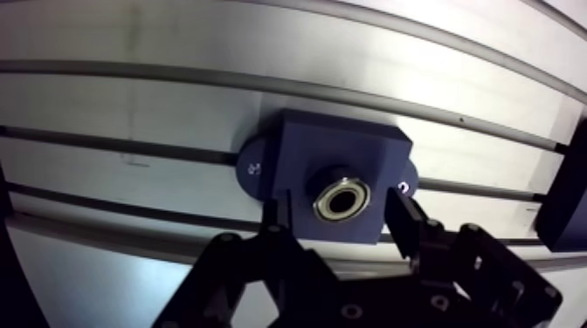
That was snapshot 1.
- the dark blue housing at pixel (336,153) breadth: 7.6 centimetres
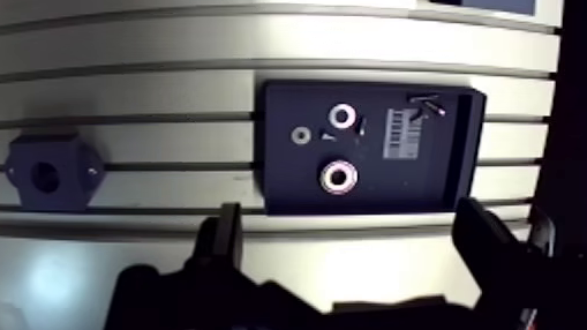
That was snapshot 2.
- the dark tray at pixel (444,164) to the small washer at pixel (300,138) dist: 15.4 centimetres
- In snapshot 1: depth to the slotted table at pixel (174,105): 18.9 centimetres
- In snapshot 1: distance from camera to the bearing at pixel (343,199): 18.7 centimetres
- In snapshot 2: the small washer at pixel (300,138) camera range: 41.5 centimetres
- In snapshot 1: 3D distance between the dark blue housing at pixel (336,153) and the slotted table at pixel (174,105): 9.8 centimetres
